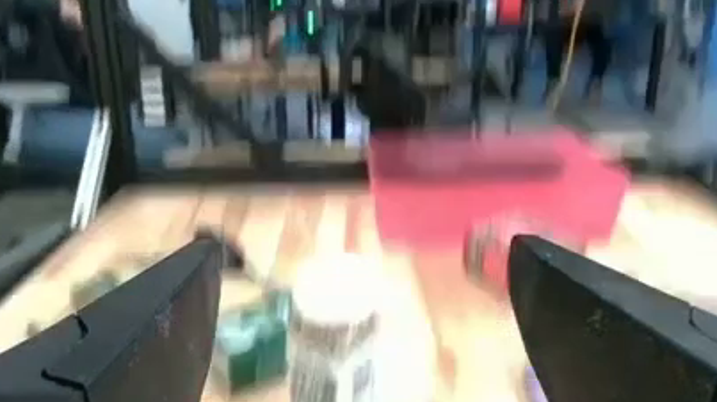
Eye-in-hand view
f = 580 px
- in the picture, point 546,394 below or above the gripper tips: below
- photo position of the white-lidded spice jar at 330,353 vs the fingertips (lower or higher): lower
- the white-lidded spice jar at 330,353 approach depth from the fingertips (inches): 6.0
